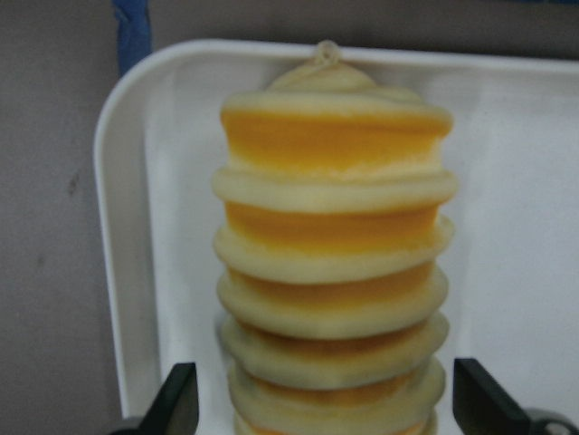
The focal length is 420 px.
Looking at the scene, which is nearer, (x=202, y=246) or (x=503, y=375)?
(x=202, y=246)

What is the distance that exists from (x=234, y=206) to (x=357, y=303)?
38mm

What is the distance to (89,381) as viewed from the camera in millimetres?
162

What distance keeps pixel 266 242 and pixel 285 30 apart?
63 mm

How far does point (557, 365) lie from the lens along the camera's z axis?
162mm

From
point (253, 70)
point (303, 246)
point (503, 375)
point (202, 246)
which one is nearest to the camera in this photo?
point (303, 246)

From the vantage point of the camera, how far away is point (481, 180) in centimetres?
13.5

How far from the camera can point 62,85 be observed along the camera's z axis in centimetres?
12.4

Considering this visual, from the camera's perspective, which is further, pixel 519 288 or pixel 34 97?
pixel 519 288

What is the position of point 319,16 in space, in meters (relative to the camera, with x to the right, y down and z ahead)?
(0.008, -0.057, 0.119)

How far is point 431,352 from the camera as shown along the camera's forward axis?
0.11 meters

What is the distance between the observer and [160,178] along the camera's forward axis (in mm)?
132

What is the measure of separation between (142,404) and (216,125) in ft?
0.35

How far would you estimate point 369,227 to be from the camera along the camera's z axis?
96 millimetres

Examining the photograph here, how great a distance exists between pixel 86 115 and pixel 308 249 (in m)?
0.08

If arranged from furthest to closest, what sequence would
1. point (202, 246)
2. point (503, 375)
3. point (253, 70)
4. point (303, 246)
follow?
point (503, 375) > point (202, 246) > point (253, 70) > point (303, 246)

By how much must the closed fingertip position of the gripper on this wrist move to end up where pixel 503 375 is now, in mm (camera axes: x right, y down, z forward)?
(70, 4, 3)

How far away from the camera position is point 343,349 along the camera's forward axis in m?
0.10

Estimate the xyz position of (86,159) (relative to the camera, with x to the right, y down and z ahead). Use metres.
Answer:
(-0.064, -0.018, 0.132)

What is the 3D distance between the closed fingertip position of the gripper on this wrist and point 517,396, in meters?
0.08

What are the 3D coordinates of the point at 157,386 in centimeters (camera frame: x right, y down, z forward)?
(-5.1, 6.4, 16.0)

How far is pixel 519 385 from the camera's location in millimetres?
165

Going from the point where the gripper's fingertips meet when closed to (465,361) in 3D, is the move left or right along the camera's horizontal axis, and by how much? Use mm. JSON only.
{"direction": "right", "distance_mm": 46}

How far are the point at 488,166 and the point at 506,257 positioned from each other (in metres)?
0.03

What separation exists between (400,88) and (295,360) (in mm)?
79

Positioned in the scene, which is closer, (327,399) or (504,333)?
(327,399)
